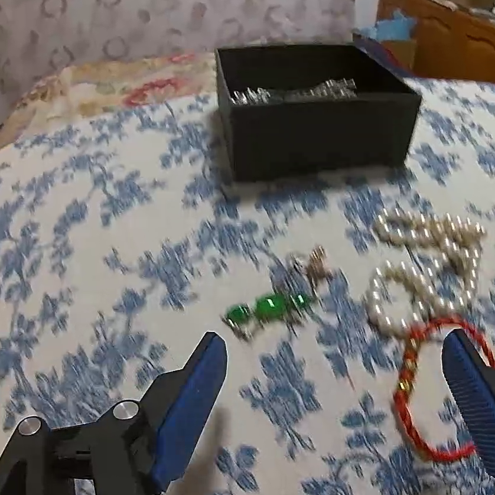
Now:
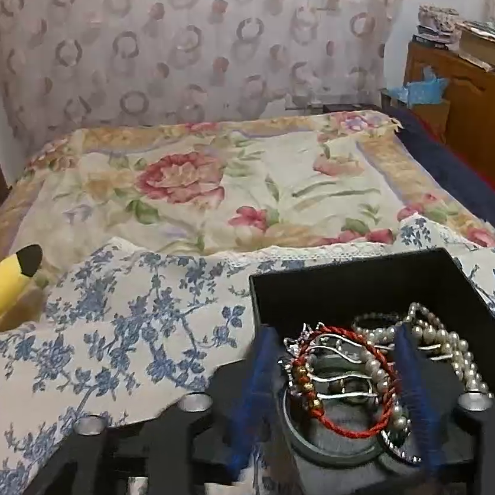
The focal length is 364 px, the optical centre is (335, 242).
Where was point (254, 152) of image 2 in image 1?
hidden
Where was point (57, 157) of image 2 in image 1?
[48, 89]
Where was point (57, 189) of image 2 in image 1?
[49, 113]
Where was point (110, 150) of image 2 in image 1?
[97, 80]
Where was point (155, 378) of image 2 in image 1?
[141, 130]
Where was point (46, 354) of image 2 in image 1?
[57, 136]
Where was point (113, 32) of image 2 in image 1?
out of view
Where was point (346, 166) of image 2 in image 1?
hidden
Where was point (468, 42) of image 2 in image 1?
out of view
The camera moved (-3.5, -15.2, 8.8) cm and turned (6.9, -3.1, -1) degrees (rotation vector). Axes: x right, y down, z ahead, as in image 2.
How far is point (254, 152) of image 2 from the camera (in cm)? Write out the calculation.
Same point in image 1: hidden, so can't triangulate
Depth ≈ 106.5 cm
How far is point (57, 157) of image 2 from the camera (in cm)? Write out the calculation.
Same point in image 1: (48, 89)
Lens distortion: too large to triangulate
Depth ≈ 87.0 cm
